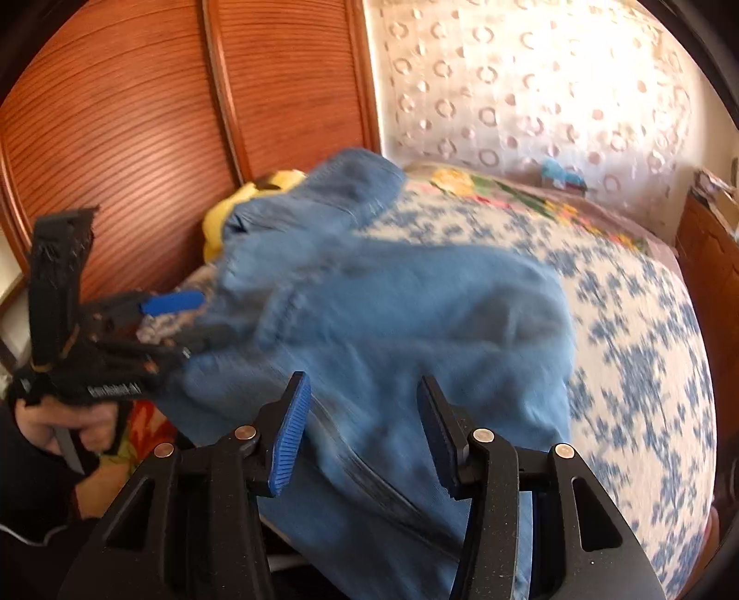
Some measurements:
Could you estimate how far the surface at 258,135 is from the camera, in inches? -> 30.1 inches
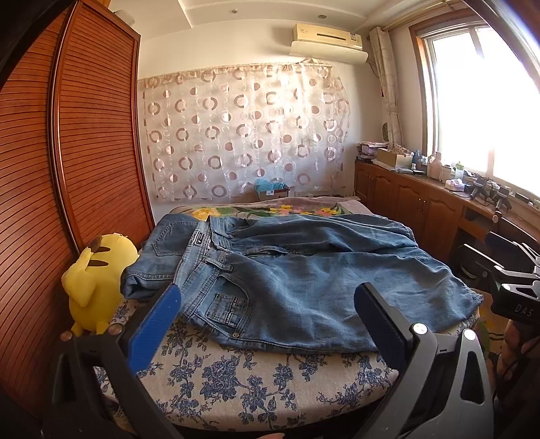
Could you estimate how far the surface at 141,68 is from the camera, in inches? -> 59.4 inches
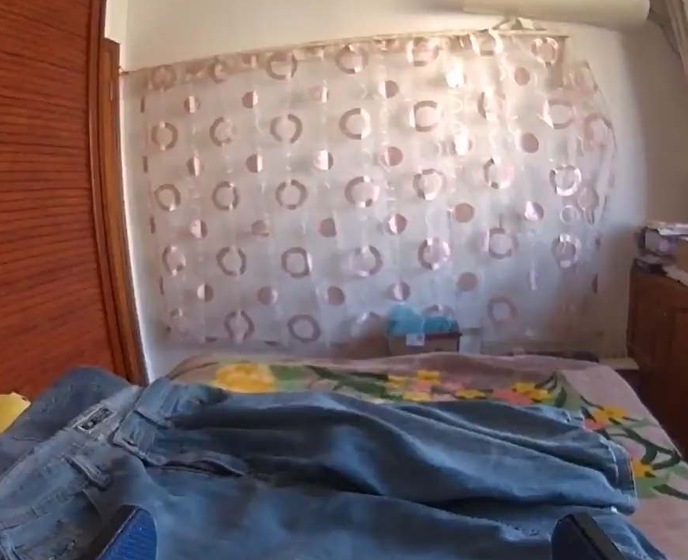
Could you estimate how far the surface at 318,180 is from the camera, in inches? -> 86.3 inches
